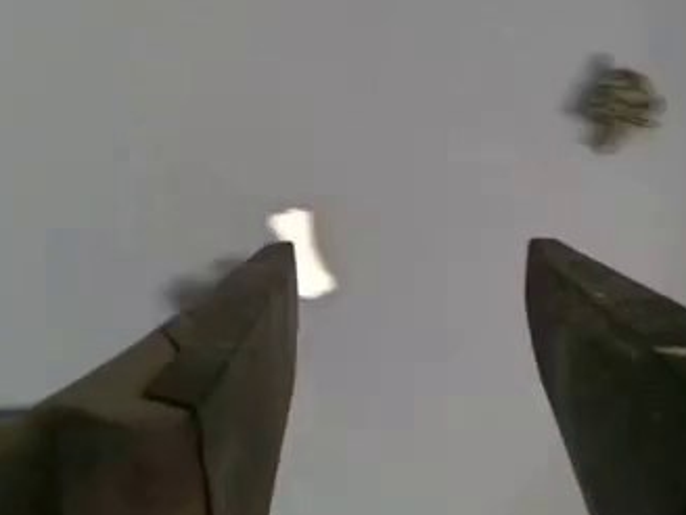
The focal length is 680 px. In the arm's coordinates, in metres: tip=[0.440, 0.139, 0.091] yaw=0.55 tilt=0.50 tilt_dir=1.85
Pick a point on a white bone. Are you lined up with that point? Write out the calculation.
White bone: at (289, 222)
Spot straight below the gripper: (337, 268)
Offset right in the picture ≈ -0.014 m
Offset up in the picture ≈ 0.013 m
Picture right, in the arm's axes = (cos(yaw), sin(yaw)) = (cos(0.55), sin(0.55)) = (0.853, 0.523)
Picture up, in the arm's axes = (-sin(yaw), cos(yaw)) = (-0.523, 0.853)
Move = offset right × picture right + offset up × picture up = -0.014 × (0.853, 0.523) + 0.013 × (-0.523, 0.853) = (-0.019, 0.004) m
New position = tip + move = (0.440, 0.139) + (-0.019, 0.004) = (0.421, 0.143) m
Length of the move = √((-0.019)² + 0.004²) = 0.019 m
Lined up (within 0.02 m)? 0.019 < 0.02, so yes
